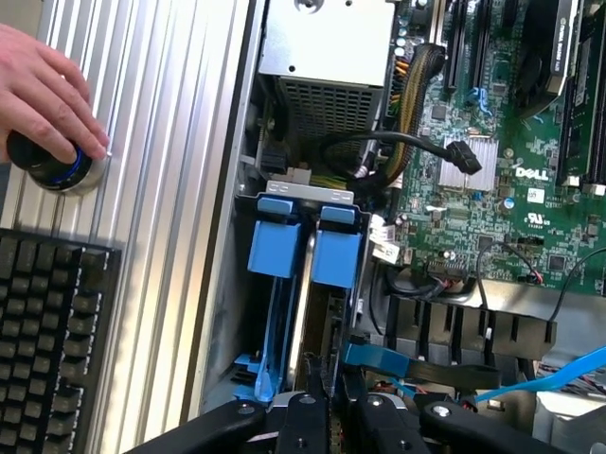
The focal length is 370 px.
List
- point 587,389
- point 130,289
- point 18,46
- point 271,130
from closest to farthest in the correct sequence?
point 271,130, point 587,389, point 18,46, point 130,289

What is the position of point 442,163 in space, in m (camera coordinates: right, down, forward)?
(0.117, -0.057, 0.309)

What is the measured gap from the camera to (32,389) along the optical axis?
322 mm

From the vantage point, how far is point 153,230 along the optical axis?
14.30 inches

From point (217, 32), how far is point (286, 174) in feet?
0.774

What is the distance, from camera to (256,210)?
192 millimetres

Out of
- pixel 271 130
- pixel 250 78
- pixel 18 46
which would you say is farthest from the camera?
pixel 18 46

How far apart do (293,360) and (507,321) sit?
0.143 meters

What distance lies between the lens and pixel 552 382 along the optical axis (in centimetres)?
18.6

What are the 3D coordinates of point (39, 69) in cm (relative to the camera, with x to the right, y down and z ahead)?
(-21.2, -13.1, 29.7)

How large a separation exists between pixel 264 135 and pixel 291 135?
36 millimetres

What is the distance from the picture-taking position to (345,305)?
189 mm

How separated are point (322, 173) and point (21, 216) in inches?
12.18

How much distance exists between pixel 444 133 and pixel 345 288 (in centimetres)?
20.2

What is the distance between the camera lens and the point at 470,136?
0.316 m

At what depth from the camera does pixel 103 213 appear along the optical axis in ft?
1.206

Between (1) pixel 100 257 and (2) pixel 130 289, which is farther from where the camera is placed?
(2) pixel 130 289

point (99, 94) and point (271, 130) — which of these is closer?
point (271, 130)

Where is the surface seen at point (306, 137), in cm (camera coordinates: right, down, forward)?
(0.3, -6.9, 27.4)

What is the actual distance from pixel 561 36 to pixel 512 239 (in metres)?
0.152

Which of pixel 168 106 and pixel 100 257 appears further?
pixel 168 106

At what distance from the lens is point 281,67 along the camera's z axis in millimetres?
184

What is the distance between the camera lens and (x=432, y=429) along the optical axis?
9.6 centimetres
